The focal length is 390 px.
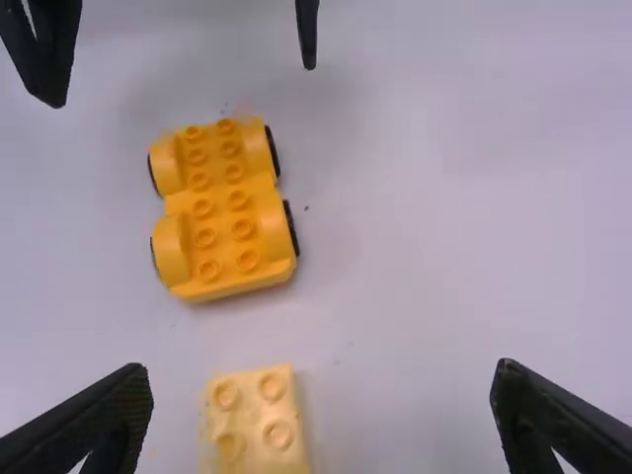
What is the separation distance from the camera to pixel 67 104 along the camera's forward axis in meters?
0.249

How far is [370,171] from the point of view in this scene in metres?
0.208

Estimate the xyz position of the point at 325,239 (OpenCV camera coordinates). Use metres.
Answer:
(0.004, -0.001, 0.189)

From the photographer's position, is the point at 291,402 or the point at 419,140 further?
the point at 419,140

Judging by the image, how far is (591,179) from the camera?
19.9 cm

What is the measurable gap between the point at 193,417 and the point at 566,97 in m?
0.263

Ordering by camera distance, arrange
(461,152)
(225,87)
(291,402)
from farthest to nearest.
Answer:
(225,87) > (461,152) > (291,402)

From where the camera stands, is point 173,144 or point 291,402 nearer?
point 291,402

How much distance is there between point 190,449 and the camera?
147mm

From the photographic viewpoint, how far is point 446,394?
0.499 ft

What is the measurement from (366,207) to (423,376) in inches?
3.33

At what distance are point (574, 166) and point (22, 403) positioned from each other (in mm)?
283

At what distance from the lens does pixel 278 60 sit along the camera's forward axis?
10.16 inches

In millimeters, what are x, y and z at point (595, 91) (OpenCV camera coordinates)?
(167, -90, 229)

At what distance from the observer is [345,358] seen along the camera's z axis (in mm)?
161

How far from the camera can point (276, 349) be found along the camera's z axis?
0.540 ft

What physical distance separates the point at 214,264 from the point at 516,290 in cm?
13.2
